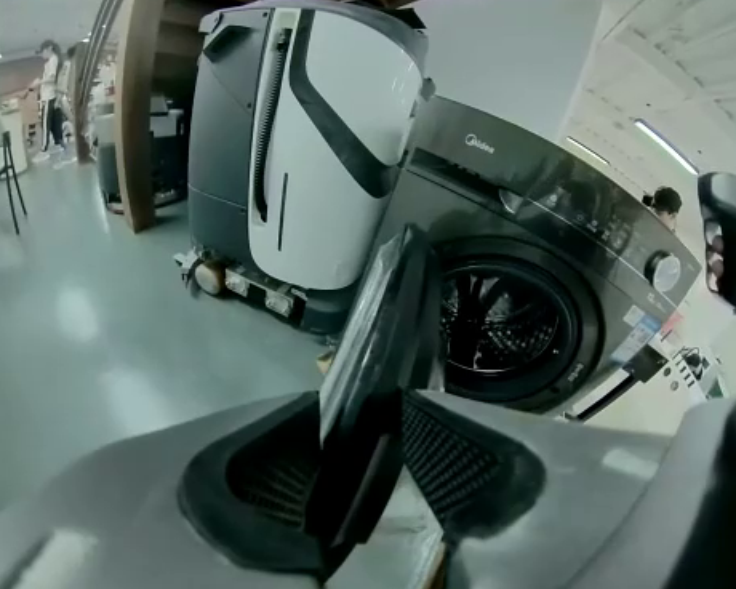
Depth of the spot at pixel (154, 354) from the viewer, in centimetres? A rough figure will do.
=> 68cm
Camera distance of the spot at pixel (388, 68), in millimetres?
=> 430mm
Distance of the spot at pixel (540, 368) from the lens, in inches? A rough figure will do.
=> 17in
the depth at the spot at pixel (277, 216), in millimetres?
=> 635mm
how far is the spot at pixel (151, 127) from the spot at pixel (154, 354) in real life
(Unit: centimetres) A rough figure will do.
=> 126cm
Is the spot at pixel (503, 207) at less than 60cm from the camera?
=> Yep
